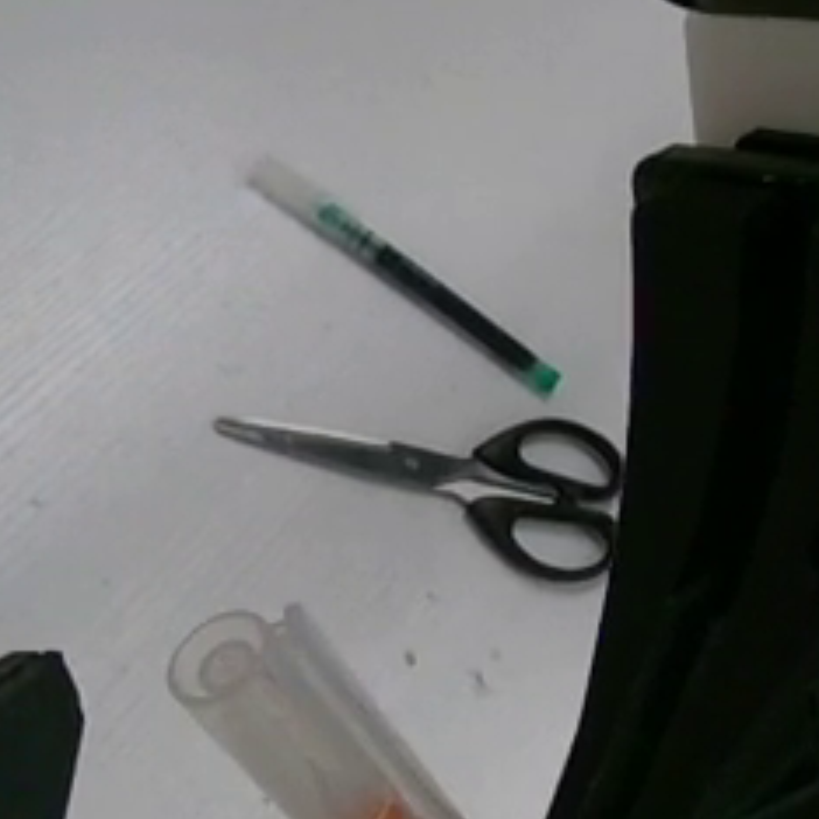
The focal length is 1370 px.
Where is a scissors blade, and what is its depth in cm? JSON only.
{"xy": [383, 460], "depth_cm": 49.7}
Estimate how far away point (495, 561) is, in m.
0.506
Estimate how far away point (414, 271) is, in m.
0.521
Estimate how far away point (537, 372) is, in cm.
53.1
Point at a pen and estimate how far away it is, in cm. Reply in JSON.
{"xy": [313, 204], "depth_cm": 51.6}
